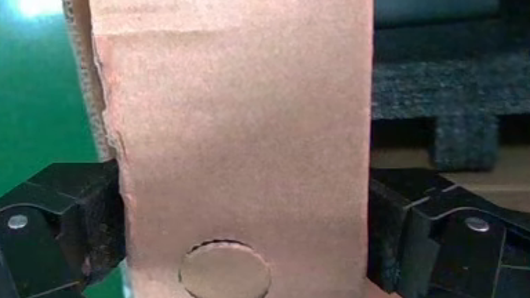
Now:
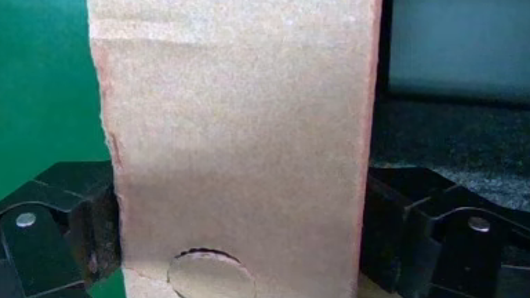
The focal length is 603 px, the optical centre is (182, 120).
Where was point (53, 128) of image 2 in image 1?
[4, 153]
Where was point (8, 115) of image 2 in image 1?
out of view
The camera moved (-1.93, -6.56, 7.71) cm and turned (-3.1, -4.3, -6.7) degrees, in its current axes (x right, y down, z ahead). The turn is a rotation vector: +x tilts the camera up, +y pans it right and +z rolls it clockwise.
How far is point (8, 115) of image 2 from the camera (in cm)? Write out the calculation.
Same point in image 1: out of view, so can't triangulate
Depth ≈ 146.2 cm
